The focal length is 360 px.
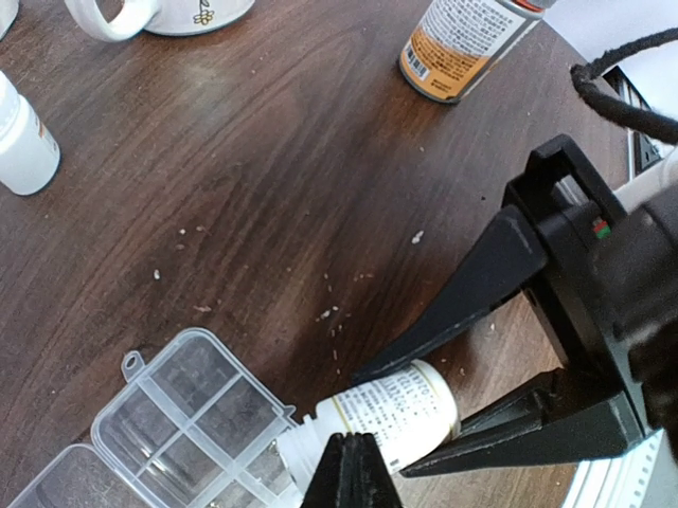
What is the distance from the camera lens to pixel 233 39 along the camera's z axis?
17.4cm

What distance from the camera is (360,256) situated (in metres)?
0.166

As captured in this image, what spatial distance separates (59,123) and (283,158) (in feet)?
0.405

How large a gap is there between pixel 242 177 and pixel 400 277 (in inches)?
3.50

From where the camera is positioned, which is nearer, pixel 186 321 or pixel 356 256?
pixel 186 321

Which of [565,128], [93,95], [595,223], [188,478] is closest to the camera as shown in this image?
[595,223]

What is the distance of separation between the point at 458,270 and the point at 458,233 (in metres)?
0.095

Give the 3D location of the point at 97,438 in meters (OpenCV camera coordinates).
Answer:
(-0.099, 0.068, 0.105)

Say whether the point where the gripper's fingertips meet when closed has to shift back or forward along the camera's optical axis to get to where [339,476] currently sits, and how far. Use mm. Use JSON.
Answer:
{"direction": "back", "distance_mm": 23}

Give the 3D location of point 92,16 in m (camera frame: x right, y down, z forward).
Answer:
(-0.110, -0.106, 0.100)

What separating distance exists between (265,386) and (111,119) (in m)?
0.150

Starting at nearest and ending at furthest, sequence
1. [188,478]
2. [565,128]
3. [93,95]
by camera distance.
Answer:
[188,478] < [93,95] < [565,128]

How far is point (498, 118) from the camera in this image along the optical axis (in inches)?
8.88

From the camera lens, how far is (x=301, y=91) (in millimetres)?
178

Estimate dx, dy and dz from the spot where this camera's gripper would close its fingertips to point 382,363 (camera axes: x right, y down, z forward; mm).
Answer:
(10, -21, 20)

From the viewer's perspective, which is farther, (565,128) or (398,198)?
(565,128)

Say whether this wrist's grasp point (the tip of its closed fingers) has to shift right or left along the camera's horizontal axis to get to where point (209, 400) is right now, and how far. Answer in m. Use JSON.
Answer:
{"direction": "left", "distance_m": 0.058}

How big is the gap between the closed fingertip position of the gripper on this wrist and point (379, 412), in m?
0.014

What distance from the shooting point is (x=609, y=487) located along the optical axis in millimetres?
185

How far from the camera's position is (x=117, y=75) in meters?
0.147

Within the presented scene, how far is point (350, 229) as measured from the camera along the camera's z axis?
0.168 metres

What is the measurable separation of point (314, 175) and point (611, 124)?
0.351m

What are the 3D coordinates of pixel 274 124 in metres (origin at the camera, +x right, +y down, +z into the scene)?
(-0.037, -0.071, 0.169)

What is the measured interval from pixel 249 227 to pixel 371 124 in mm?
90

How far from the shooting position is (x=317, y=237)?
0.162 meters

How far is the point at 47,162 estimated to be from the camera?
4.63 inches

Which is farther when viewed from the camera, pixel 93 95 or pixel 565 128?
pixel 565 128
